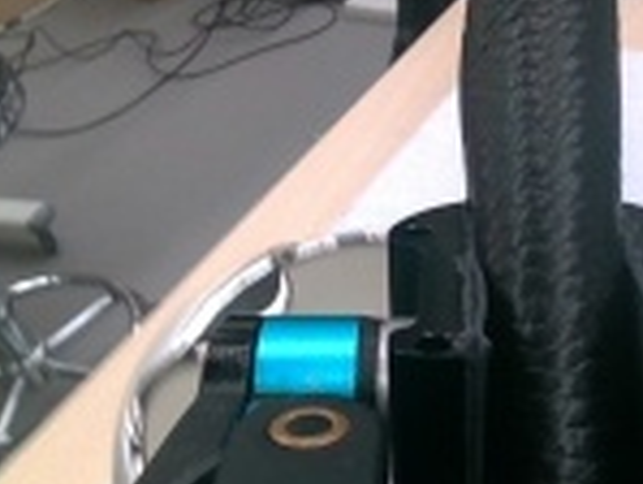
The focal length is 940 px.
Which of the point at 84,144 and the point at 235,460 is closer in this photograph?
the point at 235,460

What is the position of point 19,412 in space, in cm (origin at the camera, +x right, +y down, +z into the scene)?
(-40.9, 23.7, 135.1)

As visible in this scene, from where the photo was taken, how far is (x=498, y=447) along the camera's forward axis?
0.306 ft

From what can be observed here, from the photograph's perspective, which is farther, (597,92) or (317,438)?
(597,92)

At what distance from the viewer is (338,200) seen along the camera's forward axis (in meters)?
0.508

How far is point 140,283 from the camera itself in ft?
5.378

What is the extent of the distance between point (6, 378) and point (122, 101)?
897 millimetres

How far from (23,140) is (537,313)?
7.133 ft

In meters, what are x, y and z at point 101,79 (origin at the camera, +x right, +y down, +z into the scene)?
(-0.504, -0.378, 2.312)

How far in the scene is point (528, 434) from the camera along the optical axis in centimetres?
9.2

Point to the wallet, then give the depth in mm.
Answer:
(541, 41), 125 mm

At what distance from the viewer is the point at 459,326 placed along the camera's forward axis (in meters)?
0.085

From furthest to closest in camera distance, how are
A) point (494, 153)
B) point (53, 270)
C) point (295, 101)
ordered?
1. point (295, 101)
2. point (53, 270)
3. point (494, 153)

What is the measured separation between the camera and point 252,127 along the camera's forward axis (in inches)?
77.04

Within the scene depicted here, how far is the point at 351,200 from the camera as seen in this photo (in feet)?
1.652

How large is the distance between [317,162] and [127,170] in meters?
1.427

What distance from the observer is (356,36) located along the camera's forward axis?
2170 millimetres

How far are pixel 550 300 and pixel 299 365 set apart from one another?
0.028 metres
